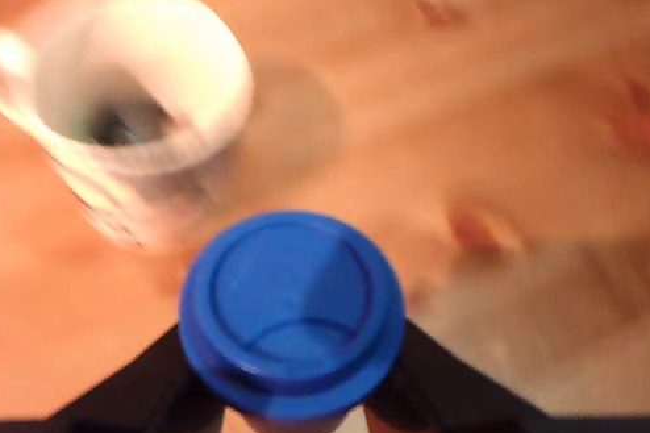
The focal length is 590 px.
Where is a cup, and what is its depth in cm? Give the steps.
Location: (292, 312)
Edge pixels: (215, 240), (369, 393)
Size in the image = √((369 − 215)² + (393 − 240)²) = 217 px
Real size ≈ 3.4 cm
Distance from the camera = focal length × real size / size in the image = 590 × 3.4 / 217 = 9.2 cm
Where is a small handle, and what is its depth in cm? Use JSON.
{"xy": [0, 61], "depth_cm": 23.2}
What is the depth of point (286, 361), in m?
0.085
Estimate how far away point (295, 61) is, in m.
0.337
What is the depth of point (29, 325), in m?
0.246
